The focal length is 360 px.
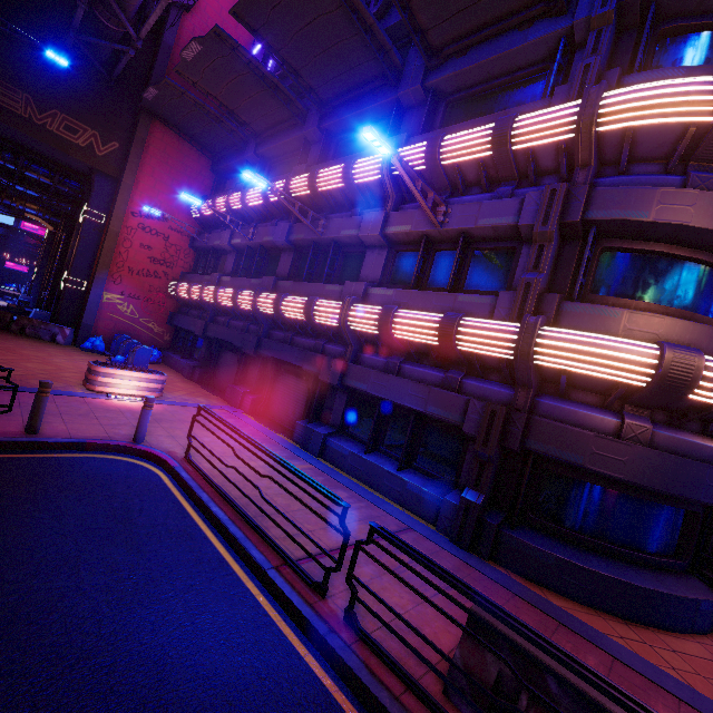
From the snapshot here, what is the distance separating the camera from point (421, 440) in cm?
935

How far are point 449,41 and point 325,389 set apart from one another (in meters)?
10.8

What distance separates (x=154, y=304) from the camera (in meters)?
20.3

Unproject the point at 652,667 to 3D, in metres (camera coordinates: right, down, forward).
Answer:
(4.21, 4.43, 5.07)

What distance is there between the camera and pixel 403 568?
5914 mm

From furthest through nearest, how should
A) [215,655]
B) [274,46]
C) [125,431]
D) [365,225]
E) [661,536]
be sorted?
[274,46] > [365,225] > [125,431] > [661,536] > [215,655]

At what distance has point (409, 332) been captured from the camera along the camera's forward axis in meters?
8.84

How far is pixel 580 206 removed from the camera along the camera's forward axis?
7.08m

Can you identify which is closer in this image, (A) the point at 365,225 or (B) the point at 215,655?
(B) the point at 215,655

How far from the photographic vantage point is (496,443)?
7.14m

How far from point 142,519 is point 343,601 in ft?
11.1

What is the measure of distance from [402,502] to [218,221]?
17.9 meters

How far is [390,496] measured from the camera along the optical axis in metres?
8.86

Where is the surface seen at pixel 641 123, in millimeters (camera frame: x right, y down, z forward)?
(5224, -4284, 6543)

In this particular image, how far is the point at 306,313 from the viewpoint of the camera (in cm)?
1152

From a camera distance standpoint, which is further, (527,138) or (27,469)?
(527,138)

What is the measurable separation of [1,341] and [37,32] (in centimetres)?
1471

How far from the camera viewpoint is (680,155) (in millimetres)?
6578

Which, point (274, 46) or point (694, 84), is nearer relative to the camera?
point (694, 84)

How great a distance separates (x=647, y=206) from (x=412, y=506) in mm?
7737

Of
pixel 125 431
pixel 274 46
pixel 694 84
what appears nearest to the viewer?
pixel 694 84

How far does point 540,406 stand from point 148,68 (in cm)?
2642

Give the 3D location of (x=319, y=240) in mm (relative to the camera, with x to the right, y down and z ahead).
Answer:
(-1367, -4266, 13062)
